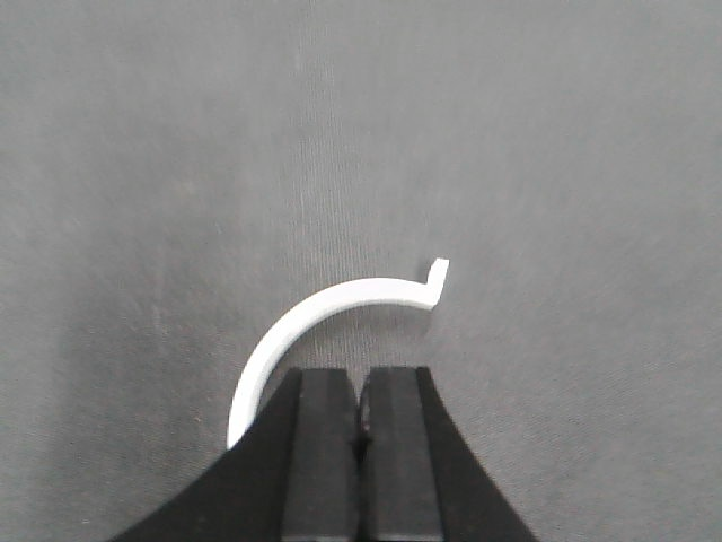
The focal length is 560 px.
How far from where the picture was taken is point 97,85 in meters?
0.374

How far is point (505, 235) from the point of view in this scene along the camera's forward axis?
336 millimetres

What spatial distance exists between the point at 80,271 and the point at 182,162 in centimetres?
8.9

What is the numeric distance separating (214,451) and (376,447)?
23.4 cm

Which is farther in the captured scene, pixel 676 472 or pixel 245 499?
pixel 676 472

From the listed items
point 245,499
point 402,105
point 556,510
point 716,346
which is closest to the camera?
point 245,499

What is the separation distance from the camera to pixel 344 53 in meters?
0.387

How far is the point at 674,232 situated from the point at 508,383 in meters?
0.142

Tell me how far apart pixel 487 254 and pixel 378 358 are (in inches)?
3.56

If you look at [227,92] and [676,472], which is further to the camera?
[227,92]

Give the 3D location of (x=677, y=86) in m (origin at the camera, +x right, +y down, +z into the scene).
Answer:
(0.223, -0.109, 0.381)

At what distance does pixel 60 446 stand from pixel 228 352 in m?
0.097

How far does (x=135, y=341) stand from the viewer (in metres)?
0.311

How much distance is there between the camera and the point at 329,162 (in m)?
0.353

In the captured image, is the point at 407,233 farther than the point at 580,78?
No

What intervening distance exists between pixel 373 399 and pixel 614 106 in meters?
0.350

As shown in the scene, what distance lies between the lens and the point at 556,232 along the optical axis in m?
0.337

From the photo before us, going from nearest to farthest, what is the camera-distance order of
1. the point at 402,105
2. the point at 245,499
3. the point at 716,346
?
the point at 245,499 → the point at 716,346 → the point at 402,105

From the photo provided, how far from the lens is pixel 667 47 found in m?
0.393

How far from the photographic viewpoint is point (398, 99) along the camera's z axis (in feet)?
1.222

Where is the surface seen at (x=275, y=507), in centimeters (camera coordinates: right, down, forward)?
(-0.9, 3.3, 7.0)

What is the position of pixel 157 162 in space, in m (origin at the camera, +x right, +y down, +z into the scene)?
(-0.120, -0.053, 0.352)

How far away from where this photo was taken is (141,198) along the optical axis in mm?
343
